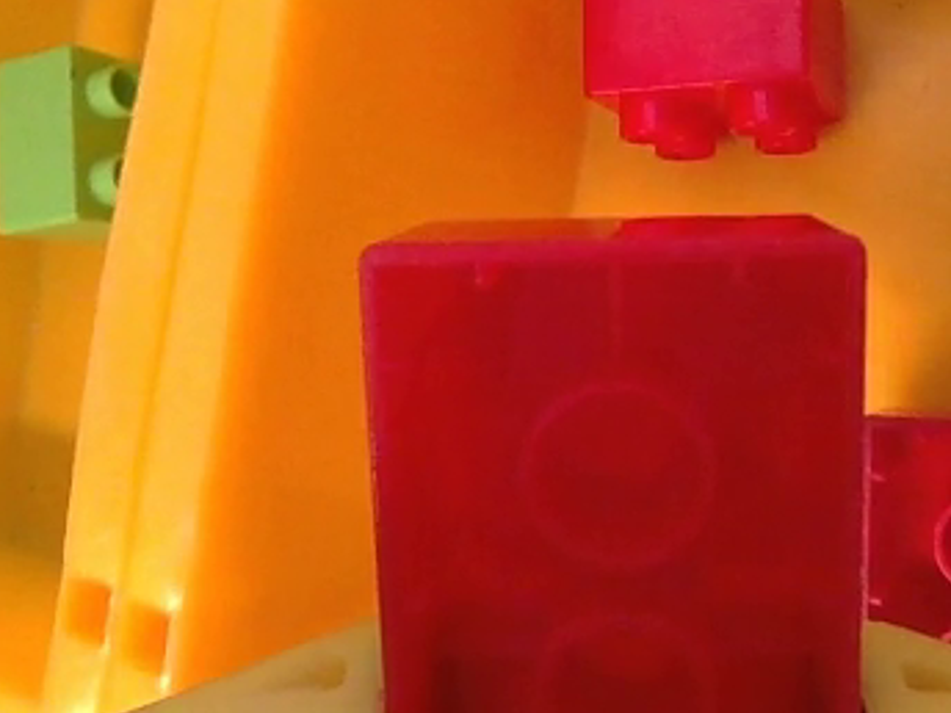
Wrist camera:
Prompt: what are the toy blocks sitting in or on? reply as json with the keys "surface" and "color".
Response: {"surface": "smooth plastic-looking container with a divider", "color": "yellow-orange"}

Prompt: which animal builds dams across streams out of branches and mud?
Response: beavers build dams out of branches and mud.

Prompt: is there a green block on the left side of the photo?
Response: yes, a light green block is at the upper left.

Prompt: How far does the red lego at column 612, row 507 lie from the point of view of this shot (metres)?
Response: 0.073 meters

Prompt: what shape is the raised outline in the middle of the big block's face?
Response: a circle

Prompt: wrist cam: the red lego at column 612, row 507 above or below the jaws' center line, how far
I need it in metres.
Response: 0.026 meters up

